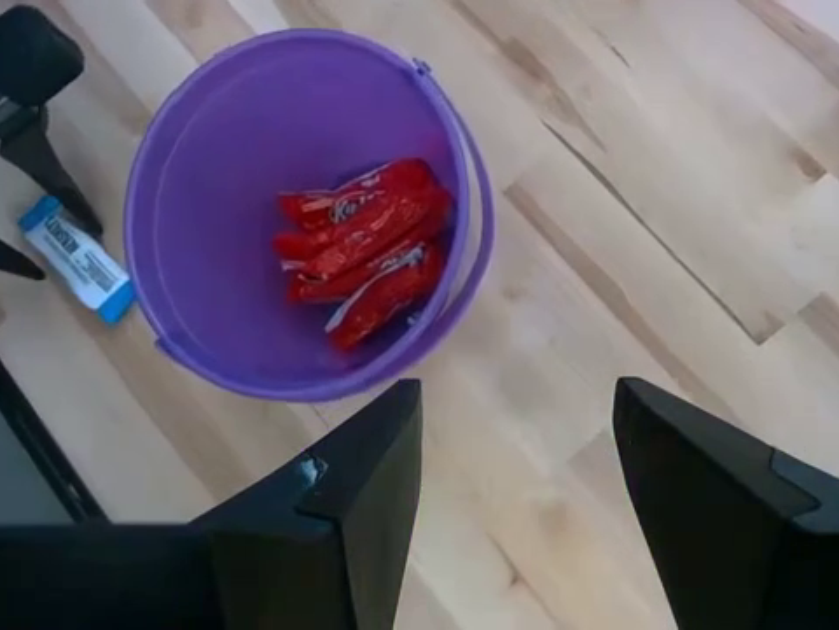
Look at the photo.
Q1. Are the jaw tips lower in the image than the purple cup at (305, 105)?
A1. yes

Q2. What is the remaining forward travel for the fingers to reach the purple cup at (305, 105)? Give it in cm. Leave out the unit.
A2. 18.2

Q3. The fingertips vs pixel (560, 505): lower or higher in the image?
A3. higher

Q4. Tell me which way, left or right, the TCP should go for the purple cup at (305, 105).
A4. left

